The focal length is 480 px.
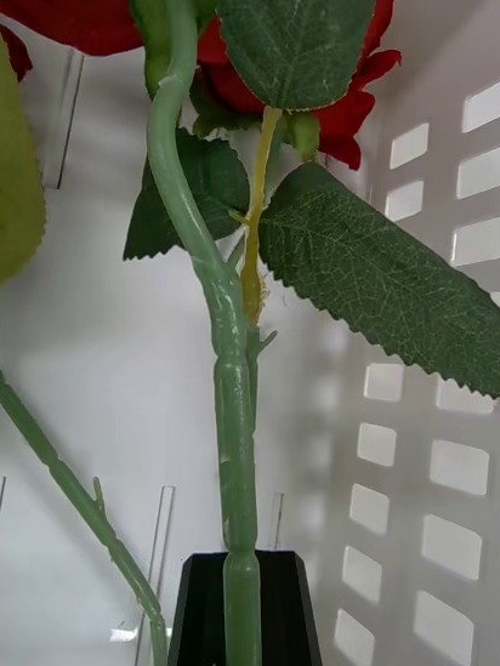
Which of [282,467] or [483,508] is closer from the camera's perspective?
[483,508]

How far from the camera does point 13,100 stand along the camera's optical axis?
114 millimetres

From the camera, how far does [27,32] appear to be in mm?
169

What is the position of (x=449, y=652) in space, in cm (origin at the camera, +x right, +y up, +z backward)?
(6.2, -10.0, -15.1)

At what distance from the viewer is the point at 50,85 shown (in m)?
0.17

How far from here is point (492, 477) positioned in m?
0.15

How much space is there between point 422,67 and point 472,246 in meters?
0.09

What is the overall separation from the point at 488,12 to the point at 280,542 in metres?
0.22

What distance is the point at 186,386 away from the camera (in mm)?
187

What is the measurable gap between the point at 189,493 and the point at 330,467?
0.203 ft

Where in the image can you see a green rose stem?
(229, 400)

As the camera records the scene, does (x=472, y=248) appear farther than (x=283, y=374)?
No

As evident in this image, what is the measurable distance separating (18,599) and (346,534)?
12.5cm

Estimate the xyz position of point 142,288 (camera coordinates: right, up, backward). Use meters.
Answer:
(-0.042, 0.017, -0.184)

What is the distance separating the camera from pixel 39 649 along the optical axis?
0.16 m

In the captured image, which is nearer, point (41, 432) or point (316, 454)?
point (41, 432)

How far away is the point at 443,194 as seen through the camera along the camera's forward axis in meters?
0.18

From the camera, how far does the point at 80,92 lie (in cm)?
17.8
